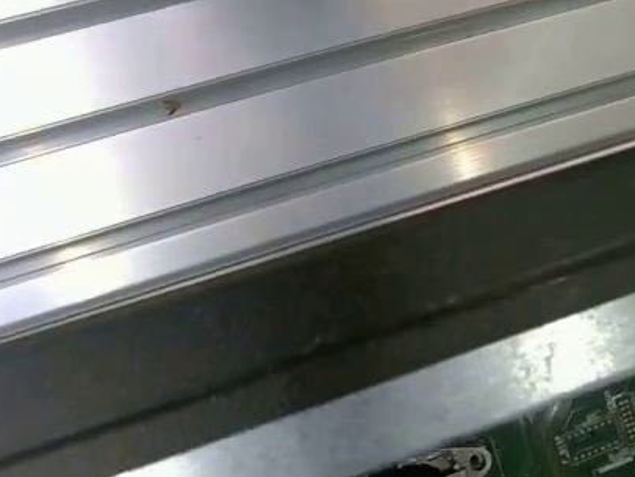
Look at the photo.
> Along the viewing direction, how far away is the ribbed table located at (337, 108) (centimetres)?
22.3
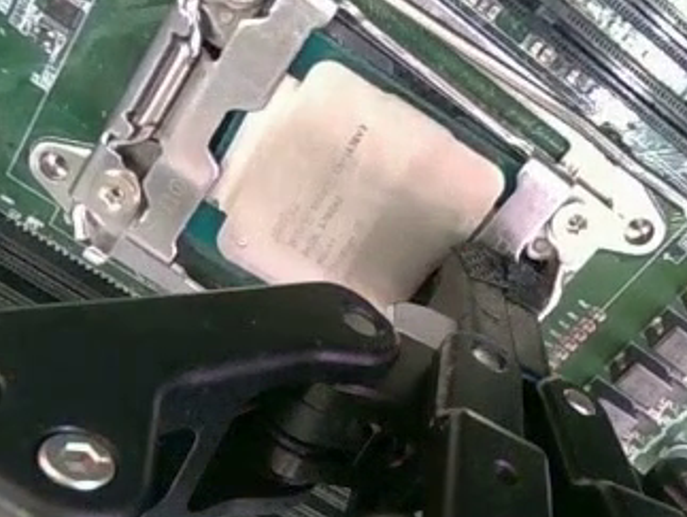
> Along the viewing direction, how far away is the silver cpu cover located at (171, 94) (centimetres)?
15.0
